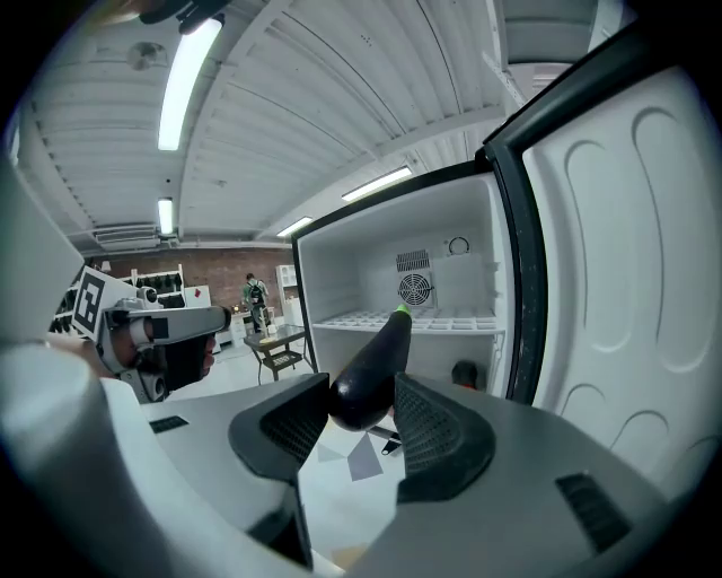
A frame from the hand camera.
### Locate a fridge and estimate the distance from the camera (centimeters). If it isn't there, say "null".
<337, 283>, 45 centimeters

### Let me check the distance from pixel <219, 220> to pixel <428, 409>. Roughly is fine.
That's roughly 435 centimeters.

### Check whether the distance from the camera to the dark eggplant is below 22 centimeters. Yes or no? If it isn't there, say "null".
yes

